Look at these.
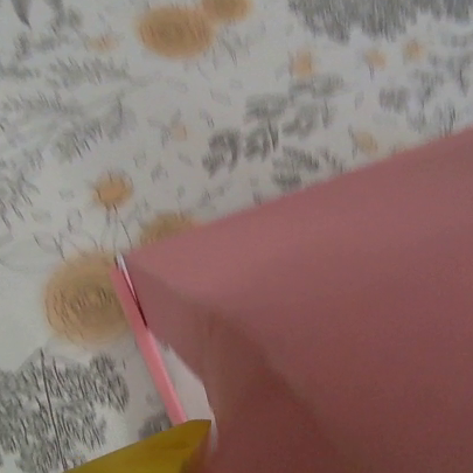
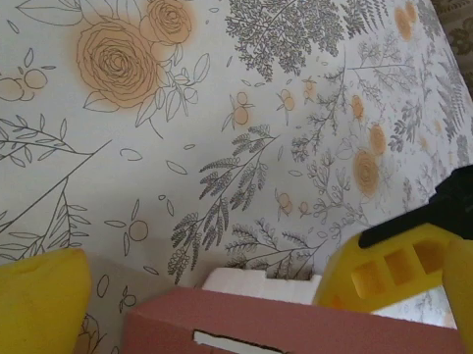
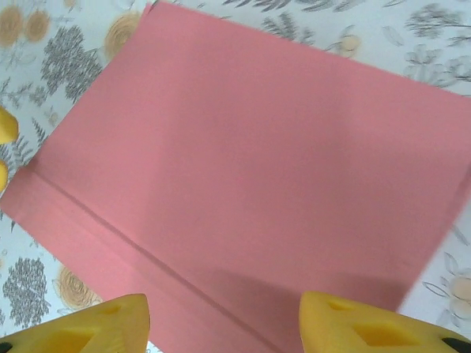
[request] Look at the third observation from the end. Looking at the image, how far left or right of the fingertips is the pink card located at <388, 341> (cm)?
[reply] 6.8 centimeters right
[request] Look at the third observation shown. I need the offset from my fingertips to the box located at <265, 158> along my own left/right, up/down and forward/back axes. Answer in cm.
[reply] 2.0 centimeters right; 2.6 centimeters up; 6.1 centimeters forward
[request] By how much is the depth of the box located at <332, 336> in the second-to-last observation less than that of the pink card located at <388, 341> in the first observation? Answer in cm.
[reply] 7.8 centimeters
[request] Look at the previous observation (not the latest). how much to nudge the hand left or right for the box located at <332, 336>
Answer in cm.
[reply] 1.9 centimeters right
